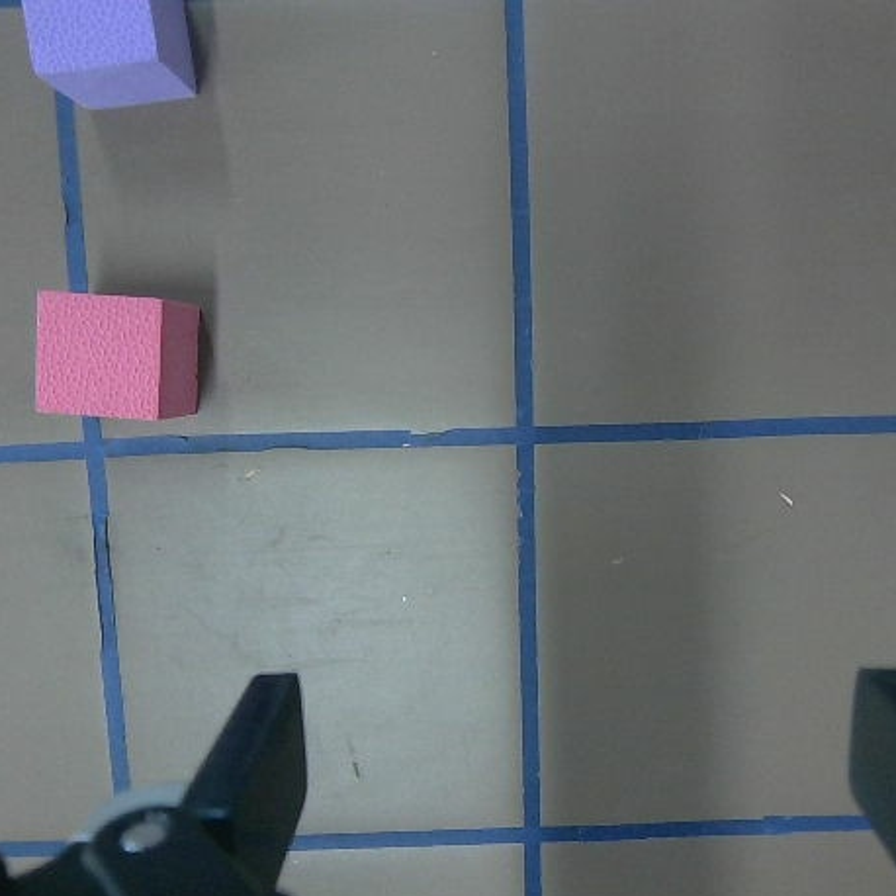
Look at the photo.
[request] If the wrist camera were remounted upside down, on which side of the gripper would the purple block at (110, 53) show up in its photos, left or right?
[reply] right
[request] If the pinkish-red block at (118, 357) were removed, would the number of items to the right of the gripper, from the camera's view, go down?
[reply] no
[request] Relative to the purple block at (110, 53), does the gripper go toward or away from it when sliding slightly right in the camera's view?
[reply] away from
